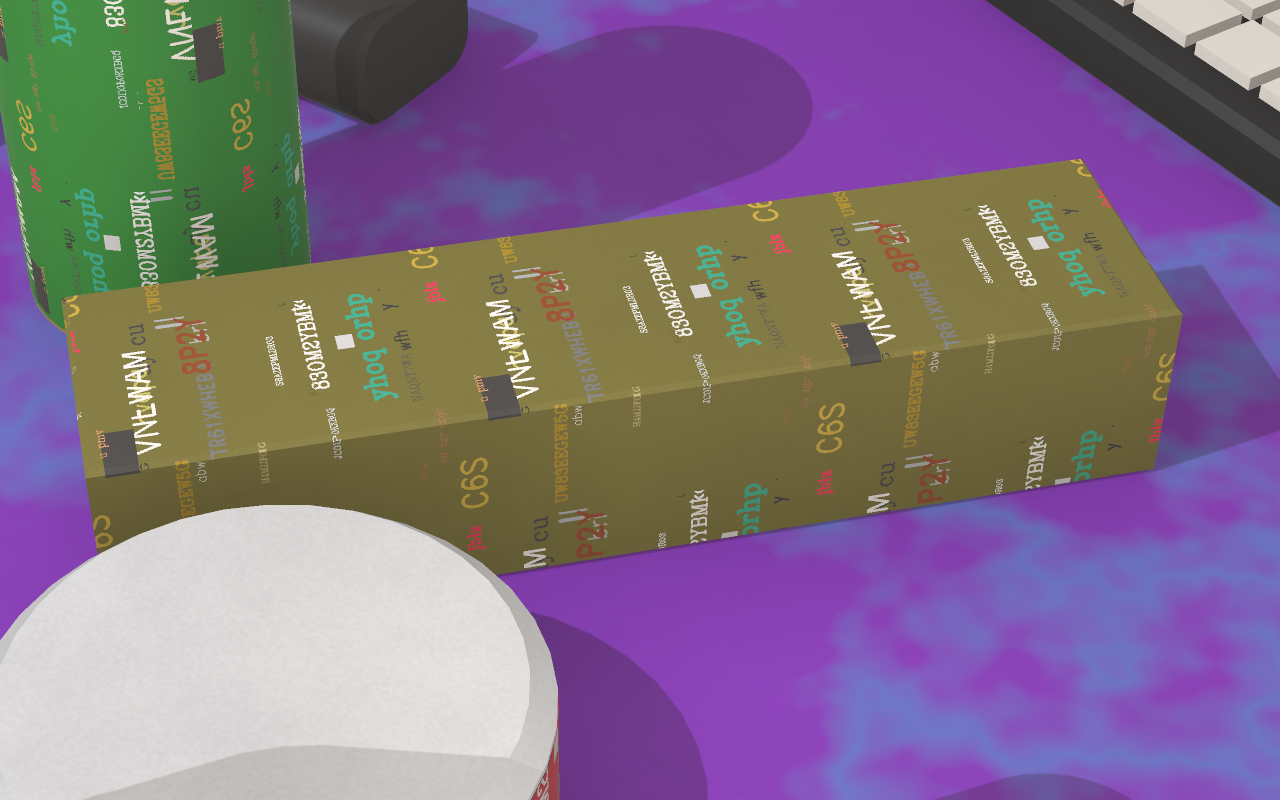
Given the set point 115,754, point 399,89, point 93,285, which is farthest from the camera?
point 399,89

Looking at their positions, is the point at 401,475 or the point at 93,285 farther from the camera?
the point at 93,285

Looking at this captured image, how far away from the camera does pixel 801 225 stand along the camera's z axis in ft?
1.528

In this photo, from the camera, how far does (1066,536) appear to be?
460 millimetres

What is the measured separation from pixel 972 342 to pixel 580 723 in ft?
0.299

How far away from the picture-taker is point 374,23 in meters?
0.535

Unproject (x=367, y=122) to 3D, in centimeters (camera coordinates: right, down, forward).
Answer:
(-5.6, -5.7, 54.7)

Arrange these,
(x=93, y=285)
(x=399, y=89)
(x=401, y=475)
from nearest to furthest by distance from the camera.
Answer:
(x=401, y=475), (x=93, y=285), (x=399, y=89)

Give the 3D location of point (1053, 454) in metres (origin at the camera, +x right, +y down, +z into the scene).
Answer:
(0.072, 0.010, 0.463)

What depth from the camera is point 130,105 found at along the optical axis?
0.451 meters

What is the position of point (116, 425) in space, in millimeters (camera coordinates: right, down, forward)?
(-83, 4, 422)

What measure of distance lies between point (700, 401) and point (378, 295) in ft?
0.192

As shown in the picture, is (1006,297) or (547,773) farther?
(1006,297)

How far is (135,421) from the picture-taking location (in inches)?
16.66

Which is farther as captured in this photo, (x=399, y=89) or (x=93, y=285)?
(x=399, y=89)

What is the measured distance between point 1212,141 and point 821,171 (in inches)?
3.15

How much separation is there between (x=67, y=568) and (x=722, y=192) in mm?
159

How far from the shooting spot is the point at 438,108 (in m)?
0.557

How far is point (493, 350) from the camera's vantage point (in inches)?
17.24

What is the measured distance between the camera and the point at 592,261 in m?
0.457

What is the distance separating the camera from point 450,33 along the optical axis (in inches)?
22.03

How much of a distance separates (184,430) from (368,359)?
0.109ft

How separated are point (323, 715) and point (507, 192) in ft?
0.590
